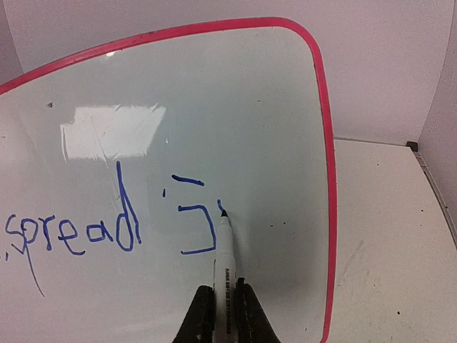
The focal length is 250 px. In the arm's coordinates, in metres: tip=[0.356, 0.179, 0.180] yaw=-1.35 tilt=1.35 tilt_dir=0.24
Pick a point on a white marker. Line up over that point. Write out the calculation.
White marker: at (226, 330)
Where the gripper would land: (228, 295)
Gap right in the image ~ -0.001 m
Gap up in the image ~ -0.018 m
Image right, in the arm's axes = (cos(yaw), sin(yaw)) = (cos(-1.35), sin(-1.35)) = (0.219, -0.976)
Image up, in the arm's axes = (-sin(yaw), cos(yaw)) = (0.976, 0.219)
Move = gap right * image right + gap up * image up = -0.001 * (0.219, -0.976) + (-0.018) * (0.976, 0.219) = (-0.018, -0.003) m
New position = tip + move = (0.356, 0.179) + (-0.018, -0.003) = (0.338, 0.176) m
Length of the move = sqrt((-0.018)**2 + (-0.003)**2) = 0.018 m
Lined up already (within 0.02 m)? 0.018 < 0.02, so yes
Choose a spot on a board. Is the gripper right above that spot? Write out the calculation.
Board: at (136, 136)
Where the gripper would land: (228, 295)
Gap right in the image ~ -0.046 m
Gap up in the image ~ 0.070 m
Image right, in the arm's axes = (cos(yaw), sin(yaw)) = (cos(-1.35), sin(-1.35)) = (0.219, -0.976)
Image up, in the arm's axes = (-sin(yaw), cos(yaw)) = (0.976, 0.219)
Move = gap right * image right + gap up * image up = -0.046 * (0.219, -0.976) + 0.070 * (0.976, 0.219) = (0.058, 0.060) m
New position = tip + move = (0.356, 0.179) + (0.058, 0.060) = (0.414, 0.239) m
Length of the move = sqrt(0.058**2 + 0.060**2) = 0.083 m
Lined up (within 0.02 m)? 0.083 >= 0.02, so no
